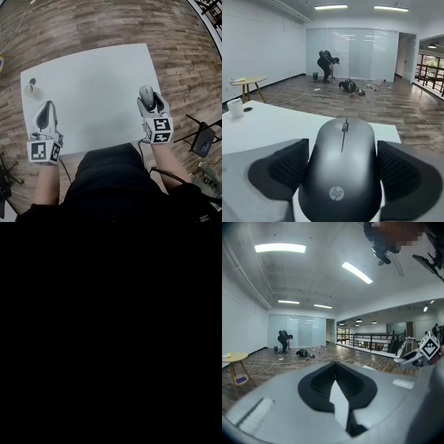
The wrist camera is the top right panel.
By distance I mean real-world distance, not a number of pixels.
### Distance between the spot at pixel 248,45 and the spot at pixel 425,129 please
4.23 metres

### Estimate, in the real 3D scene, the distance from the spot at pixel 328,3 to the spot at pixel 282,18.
2.02 metres

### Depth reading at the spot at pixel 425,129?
1.40 metres

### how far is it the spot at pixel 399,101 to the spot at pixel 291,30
4.48 metres

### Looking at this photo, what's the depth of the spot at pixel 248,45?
2.14 metres

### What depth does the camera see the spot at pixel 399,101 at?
2.36 metres

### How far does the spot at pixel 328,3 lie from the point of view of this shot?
3.12 metres

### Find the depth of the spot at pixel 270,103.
2.23 metres

